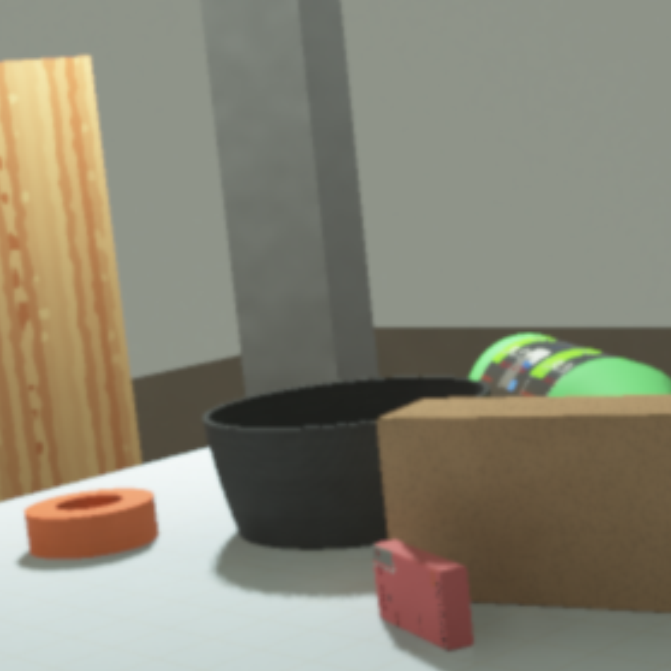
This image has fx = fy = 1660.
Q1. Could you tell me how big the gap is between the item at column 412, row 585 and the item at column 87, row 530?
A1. 18.1 cm.

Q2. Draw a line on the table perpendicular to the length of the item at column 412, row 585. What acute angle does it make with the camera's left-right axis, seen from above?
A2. 24°.

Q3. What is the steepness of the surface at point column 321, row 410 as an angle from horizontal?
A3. 83°.

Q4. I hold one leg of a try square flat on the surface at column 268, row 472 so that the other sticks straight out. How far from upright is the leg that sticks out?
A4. 81°.

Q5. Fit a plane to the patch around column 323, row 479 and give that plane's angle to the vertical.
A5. 10°.

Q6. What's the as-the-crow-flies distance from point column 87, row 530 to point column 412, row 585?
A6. 21.5 cm.

